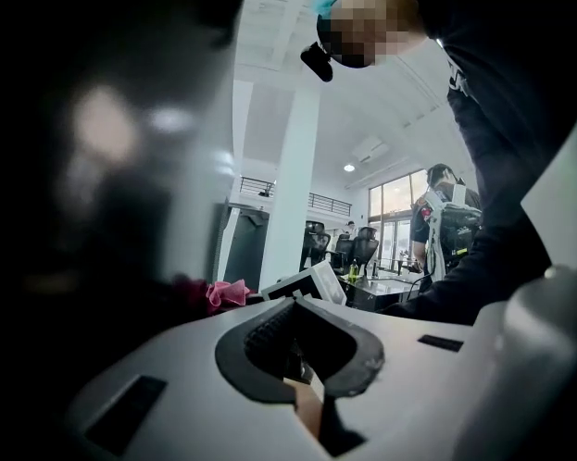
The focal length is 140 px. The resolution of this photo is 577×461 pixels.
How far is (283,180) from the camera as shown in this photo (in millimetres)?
824

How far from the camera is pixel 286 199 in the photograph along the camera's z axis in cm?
82.6

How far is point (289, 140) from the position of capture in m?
0.838

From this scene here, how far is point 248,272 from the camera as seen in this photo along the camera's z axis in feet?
3.949

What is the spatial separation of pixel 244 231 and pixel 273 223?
50.0 cm

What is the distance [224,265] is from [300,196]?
0.867m

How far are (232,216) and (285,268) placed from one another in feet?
2.280

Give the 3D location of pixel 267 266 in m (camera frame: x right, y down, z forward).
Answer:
(-0.123, 0.206, 0.792)

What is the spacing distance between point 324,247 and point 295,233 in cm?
127.3

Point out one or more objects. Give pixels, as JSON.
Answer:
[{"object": "cloth", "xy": [224, 293]}]

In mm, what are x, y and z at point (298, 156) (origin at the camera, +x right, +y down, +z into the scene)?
(65, -480, 852)

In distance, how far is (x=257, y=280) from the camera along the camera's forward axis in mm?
1222

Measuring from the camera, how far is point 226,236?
1.163 m

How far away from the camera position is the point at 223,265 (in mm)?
1149

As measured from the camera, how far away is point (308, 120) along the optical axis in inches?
34.74
